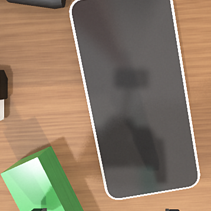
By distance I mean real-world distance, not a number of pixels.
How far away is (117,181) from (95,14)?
11.6 cm

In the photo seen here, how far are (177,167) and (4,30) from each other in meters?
0.156

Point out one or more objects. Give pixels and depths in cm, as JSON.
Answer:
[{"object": "phone", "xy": [136, 90], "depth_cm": 15.2}, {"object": "block", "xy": [51, 194], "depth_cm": 15.0}]

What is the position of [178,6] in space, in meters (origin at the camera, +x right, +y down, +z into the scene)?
(0.050, -0.068, 0.150)

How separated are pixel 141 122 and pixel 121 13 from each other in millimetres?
74

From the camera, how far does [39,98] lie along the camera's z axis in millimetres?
169

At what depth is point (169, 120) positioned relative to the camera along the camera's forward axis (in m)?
0.152

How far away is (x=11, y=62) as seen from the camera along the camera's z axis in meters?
0.169

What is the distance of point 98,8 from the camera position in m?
0.149

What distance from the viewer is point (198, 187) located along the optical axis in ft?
0.536

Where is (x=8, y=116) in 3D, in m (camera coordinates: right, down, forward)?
(-0.071, 0.008, 0.174)

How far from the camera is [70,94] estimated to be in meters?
0.166

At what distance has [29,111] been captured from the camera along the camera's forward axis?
171 millimetres

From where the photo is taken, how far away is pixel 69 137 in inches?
6.70
